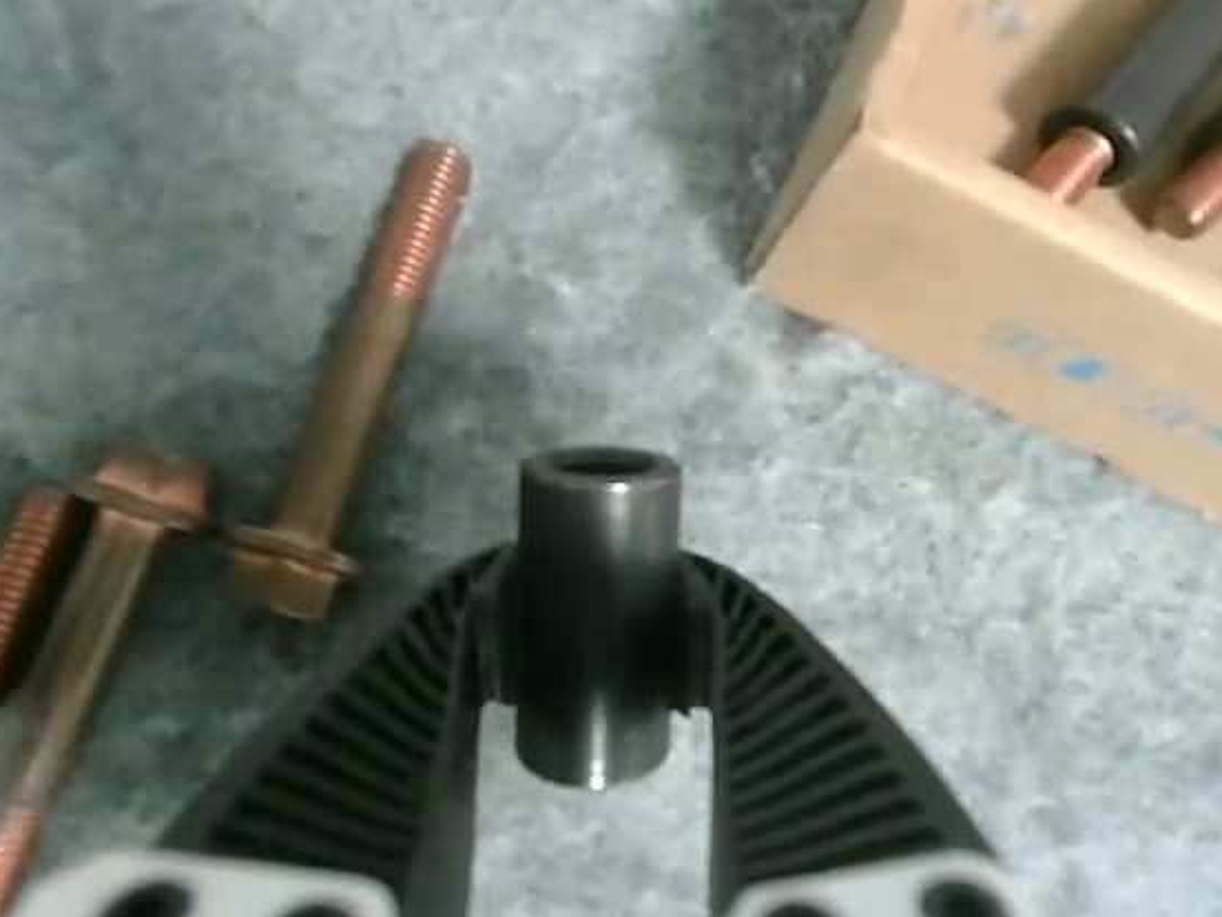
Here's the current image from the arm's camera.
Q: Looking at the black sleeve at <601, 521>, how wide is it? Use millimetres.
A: 22 millimetres
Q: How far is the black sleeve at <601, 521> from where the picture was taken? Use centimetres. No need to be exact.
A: 11 centimetres
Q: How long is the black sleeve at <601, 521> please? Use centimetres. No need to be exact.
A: 4 centimetres
